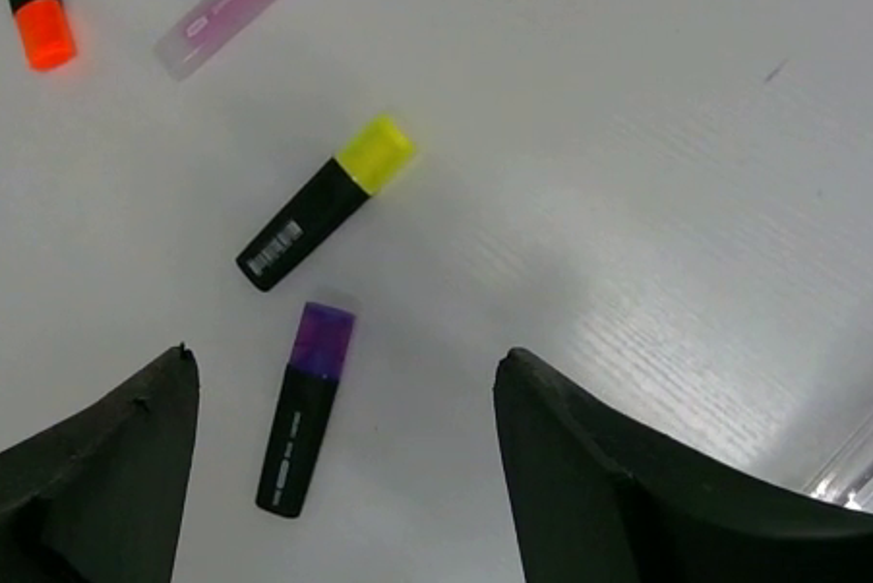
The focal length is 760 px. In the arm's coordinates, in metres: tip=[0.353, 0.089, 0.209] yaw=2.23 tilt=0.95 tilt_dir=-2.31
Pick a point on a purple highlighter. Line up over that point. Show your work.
Purple highlighter: pixel (302, 407)
Going straight down, the gripper lands at: (459, 331)
Gap right in the picture ≈ -0.075 m
Gap up in the picture ≈ -0.036 m
Picture right, in the arm's axes = (cos(yaw), sin(yaw)) = (cos(2.23), sin(2.23)) = (-0.612, 0.790)
Picture up, in the arm's axes = (-sin(yaw), cos(yaw)) = (-0.790, -0.612)
Move = gap right * picture right + gap up * picture up = -0.075 * (-0.612, 0.790) + (-0.036) * (-0.790, -0.612) = (0.074, -0.037) m
Target = tip + move = (0.353, 0.089) + (0.074, -0.037) = (0.427, 0.052) m
Distance to move = sqrt(0.074^2 + (-0.037)^2) = 0.083 m
Lined up to begin with (within 0.02 m)? 0.083 >= 0.02, so no
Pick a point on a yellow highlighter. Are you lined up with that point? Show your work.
Yellow highlighter: pixel (328, 200)
Going straight down, the gripper lands at: (459, 331)
Gap right in the picture ≈ -0.061 m
Gap up in the picture ≈ 0.063 m
Picture right, in the arm's axes = (cos(yaw), sin(yaw)) = (cos(2.23), sin(2.23)) = (-0.612, 0.790)
Picture up, in the arm's axes = (-sin(yaw), cos(yaw)) = (-0.790, -0.612)
Move = gap right * picture right + gap up * picture up = -0.061 * (-0.612, 0.790) + 0.063 * (-0.790, -0.612) = (-0.012, -0.087) m
Target = tip + move = (0.353, 0.089) + (-0.012, -0.087) = (0.341, 0.002) m
Distance to move = sqrt((-0.012)^2 + (-0.087)^2) = 0.088 m
Lined up (within 0.02 m)? 0.088 >= 0.02, so no
